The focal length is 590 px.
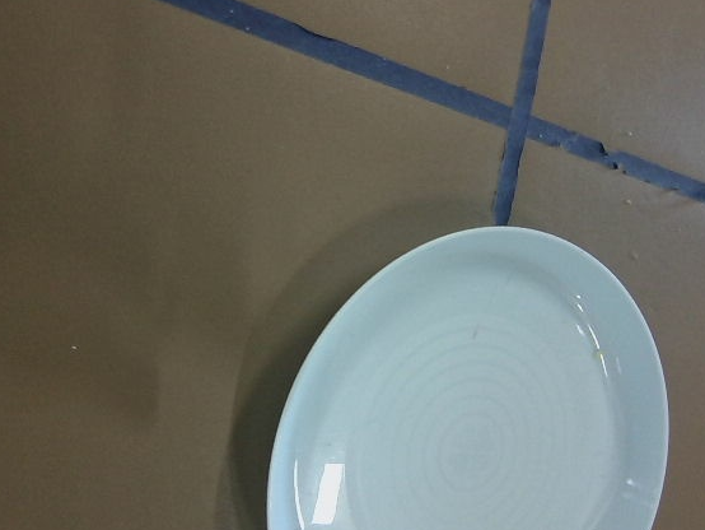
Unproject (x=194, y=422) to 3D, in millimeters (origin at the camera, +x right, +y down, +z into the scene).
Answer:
(-55, 55, 206)

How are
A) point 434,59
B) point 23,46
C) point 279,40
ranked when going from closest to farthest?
point 23,46 < point 279,40 < point 434,59

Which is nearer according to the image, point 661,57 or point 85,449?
point 85,449

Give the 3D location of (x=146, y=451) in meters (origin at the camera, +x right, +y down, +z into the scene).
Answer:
(-0.070, 0.063, 0.200)

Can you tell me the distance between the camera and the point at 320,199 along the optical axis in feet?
0.723

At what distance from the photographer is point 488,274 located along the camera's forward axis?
24.6cm

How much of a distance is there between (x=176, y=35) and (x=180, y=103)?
2.3 cm

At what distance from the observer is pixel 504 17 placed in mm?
250

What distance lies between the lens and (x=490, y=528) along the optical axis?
0.257 m

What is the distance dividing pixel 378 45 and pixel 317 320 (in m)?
0.108

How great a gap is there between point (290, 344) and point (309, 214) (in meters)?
0.049

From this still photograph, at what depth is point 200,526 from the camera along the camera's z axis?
20.8 cm

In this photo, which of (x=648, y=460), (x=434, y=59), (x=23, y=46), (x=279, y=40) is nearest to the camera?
(x=23, y=46)

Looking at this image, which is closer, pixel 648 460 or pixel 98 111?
pixel 98 111

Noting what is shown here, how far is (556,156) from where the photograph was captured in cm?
26.6

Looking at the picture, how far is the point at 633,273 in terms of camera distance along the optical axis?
28.9cm

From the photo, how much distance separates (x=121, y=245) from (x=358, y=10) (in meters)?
0.123

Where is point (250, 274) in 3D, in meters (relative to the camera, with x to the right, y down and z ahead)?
(-0.037, 0.003, 0.211)

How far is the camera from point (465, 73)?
244 mm

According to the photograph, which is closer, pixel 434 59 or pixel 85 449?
pixel 85 449

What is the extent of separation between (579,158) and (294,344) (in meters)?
0.156

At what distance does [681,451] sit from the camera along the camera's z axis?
0.309 metres

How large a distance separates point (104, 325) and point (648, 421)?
0.786 ft
